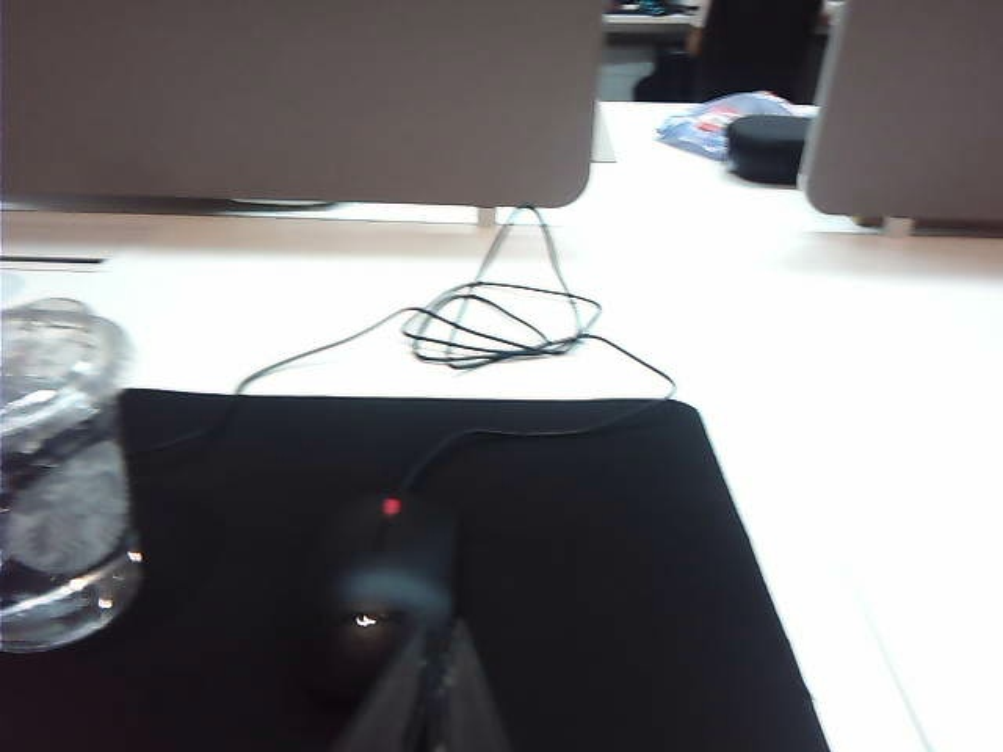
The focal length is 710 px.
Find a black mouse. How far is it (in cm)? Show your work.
Pixel: (381, 583)
Edge pixels: (308, 596), (454, 599)
Apparent size = √((454 - 308)² + (599 - 596)²) = 146 px
Physical size ≈ 5.3 cm
Distance from the camera = focal length · physical size / apparent size = 710 · 5.3 / 146 = 25.8 cm
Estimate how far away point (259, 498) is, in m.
0.34
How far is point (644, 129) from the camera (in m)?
1.14
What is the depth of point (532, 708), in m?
0.25
